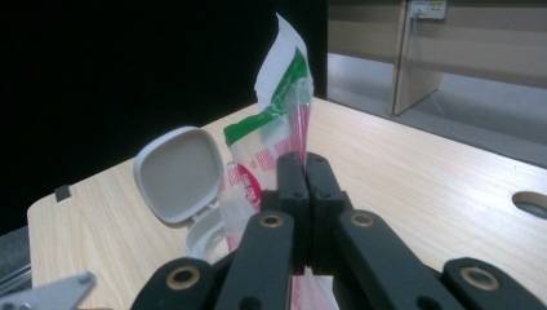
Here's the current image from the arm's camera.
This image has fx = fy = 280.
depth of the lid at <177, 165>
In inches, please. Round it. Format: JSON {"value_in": 9}
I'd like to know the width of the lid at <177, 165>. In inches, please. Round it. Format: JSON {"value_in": 3}
